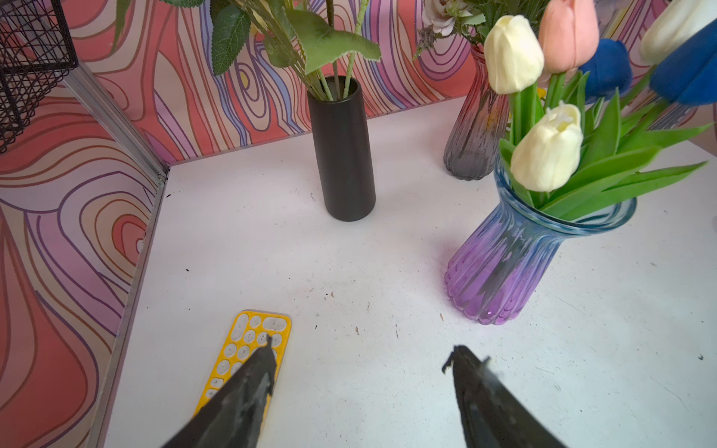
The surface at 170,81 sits 20.0 inches from the camera.
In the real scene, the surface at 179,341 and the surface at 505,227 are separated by 17.6 inches, point to point.
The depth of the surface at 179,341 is 14.2 inches.
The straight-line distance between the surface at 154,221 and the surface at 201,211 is 4.1 inches.
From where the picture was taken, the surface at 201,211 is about 19.8 inches away.
